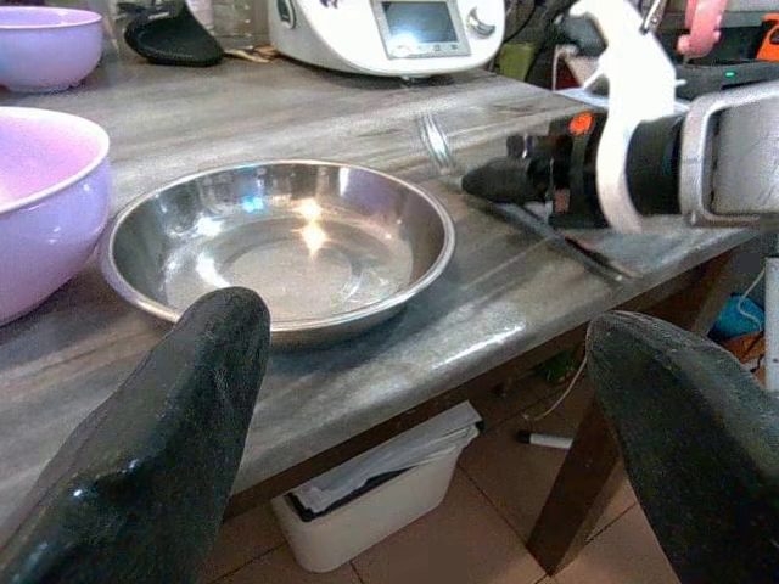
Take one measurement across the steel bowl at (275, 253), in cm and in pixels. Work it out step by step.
Actual span ≈ 15.0 cm
Edges: (101, 253), (452, 253)
Span in the image = 452 − 101 = 351 px
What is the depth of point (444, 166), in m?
0.38
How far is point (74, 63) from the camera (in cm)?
48.0
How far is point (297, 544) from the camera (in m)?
0.71
